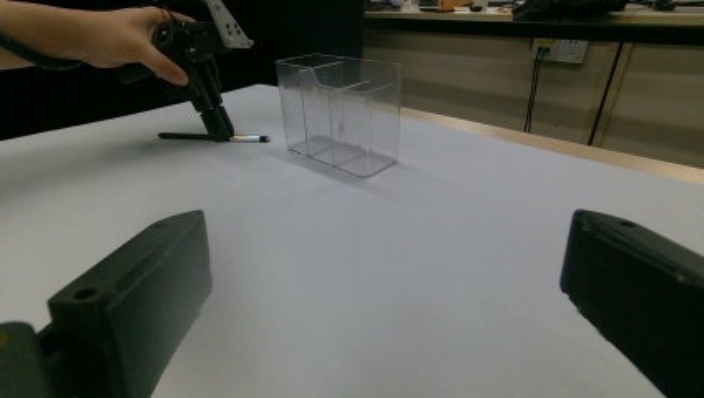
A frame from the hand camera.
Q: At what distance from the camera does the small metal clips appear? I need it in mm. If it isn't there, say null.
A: null
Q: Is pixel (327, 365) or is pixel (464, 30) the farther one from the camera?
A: Pixel (464, 30)
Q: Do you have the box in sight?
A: Yes
